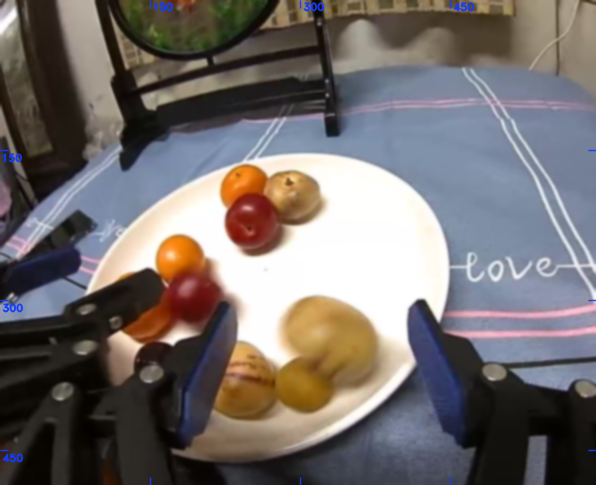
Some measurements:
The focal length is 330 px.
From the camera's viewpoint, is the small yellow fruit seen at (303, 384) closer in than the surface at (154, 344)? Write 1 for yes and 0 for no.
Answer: 1
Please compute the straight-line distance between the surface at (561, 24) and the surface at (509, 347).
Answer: 113.2 centimeters
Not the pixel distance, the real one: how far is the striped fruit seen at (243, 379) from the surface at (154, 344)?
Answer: 6.8 centimeters
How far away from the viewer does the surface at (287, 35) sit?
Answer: 89.8 centimeters
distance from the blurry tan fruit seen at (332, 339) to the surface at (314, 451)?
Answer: 6.1 centimeters
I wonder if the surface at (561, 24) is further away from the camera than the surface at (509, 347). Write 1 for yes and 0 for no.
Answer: 1
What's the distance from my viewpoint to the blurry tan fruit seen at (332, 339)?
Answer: 14.0 centimeters
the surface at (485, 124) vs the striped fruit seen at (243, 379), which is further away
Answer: the surface at (485, 124)
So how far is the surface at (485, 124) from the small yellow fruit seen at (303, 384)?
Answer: 33.8 centimeters
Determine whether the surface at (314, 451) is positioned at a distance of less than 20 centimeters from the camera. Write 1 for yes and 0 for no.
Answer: 1
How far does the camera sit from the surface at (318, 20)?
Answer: 36.2 centimeters
